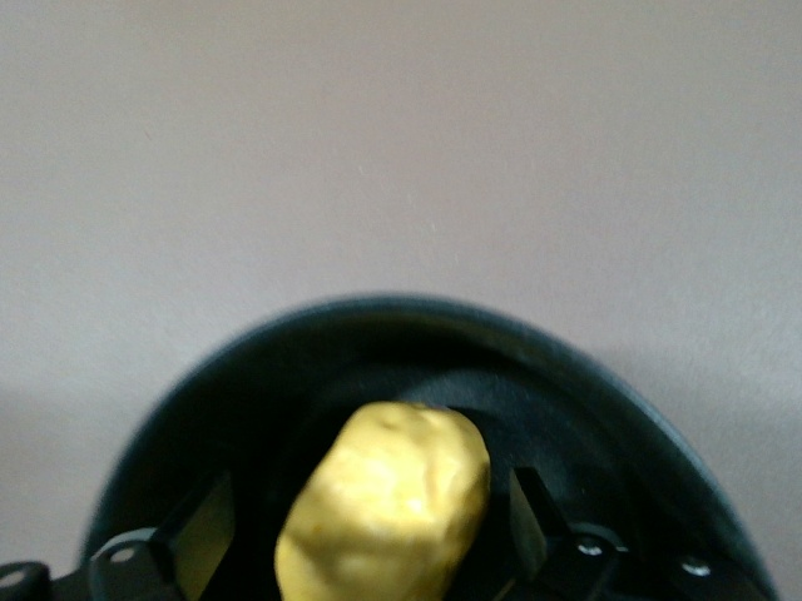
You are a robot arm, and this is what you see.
(1) from the fingertips, is the potato under 0.03m away
Yes or no?
Solution: Yes.
